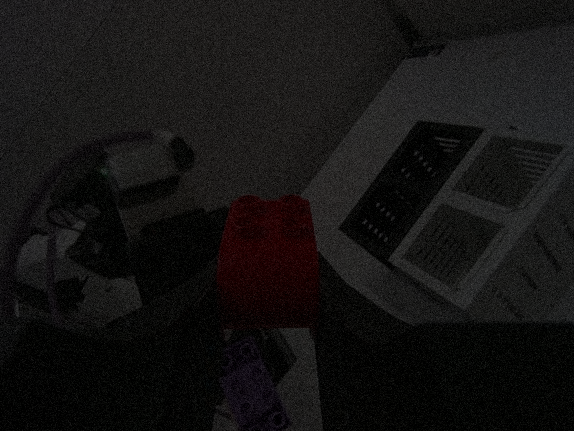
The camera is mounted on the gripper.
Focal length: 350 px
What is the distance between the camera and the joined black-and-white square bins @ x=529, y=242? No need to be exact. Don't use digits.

Thirty-two centimetres

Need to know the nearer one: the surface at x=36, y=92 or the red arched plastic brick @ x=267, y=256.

The red arched plastic brick @ x=267, y=256

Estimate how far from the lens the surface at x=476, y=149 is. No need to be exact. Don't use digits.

Thirty-nine centimetres

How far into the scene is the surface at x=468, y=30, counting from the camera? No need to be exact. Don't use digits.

Seventy-four centimetres

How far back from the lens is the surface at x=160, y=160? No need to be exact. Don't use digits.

Twenty-three centimetres

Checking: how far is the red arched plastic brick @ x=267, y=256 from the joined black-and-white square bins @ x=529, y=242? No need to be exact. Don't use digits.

Thirty centimetres

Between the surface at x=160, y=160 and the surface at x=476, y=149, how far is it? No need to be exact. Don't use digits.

Thirty-four centimetres

